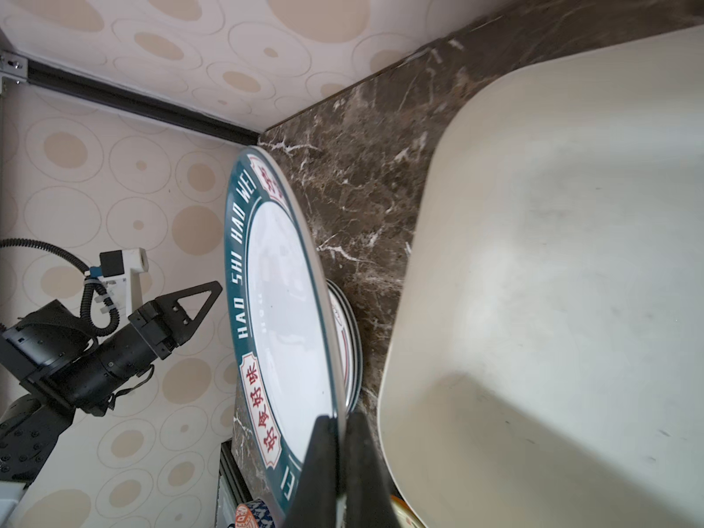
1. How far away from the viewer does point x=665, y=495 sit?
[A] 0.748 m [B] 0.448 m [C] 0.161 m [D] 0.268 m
[C] 0.161 m
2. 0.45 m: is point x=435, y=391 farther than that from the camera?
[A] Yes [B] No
[B] No
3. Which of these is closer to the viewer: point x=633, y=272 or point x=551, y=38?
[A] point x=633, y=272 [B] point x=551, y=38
[A] point x=633, y=272
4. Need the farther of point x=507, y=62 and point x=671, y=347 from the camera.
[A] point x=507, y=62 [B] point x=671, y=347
[A] point x=507, y=62
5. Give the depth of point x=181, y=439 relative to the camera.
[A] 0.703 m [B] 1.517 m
[A] 0.703 m
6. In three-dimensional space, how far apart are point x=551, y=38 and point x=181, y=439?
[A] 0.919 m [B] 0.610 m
[A] 0.919 m
